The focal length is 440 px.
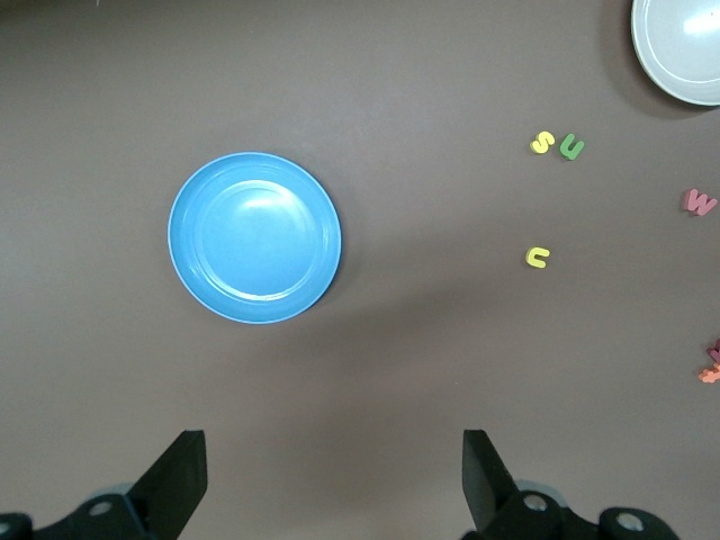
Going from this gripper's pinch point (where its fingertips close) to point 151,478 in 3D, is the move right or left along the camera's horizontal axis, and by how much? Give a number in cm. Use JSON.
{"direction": "left", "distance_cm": 4.7}

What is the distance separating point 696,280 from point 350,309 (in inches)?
17.05

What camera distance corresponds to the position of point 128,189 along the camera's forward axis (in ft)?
1.673

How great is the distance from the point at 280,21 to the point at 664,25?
0.420 meters

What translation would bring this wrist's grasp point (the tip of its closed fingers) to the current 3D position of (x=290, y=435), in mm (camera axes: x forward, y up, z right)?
(410, -150, -86)

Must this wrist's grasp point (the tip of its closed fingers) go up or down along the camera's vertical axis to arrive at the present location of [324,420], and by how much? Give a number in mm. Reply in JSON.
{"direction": "down", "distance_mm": 128}

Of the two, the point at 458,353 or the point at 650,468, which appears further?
the point at 650,468

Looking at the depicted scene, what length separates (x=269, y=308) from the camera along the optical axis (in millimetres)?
527

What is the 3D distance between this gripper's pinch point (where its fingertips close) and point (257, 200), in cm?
39.1

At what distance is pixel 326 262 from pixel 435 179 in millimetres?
161

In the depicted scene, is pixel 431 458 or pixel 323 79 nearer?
pixel 323 79

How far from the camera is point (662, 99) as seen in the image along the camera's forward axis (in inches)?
19.53

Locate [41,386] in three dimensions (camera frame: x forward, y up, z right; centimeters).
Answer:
(55.7, -14.4, -41.6)

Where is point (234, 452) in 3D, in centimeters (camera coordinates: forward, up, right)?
(57.8, -23.7, -17.2)

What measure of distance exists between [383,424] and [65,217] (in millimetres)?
467

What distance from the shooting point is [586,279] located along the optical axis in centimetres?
53.6

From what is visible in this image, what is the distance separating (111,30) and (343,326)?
1.391ft

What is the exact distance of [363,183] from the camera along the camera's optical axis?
511 mm

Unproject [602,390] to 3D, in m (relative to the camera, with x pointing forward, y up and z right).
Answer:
(0.566, -0.152, 0.312)

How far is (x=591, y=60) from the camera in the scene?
487 mm

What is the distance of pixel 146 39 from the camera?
478mm

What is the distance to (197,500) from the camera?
0.140 metres

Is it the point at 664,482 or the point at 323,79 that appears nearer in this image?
the point at 323,79

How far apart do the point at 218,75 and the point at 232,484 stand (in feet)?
1.699

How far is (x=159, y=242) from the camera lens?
522 millimetres
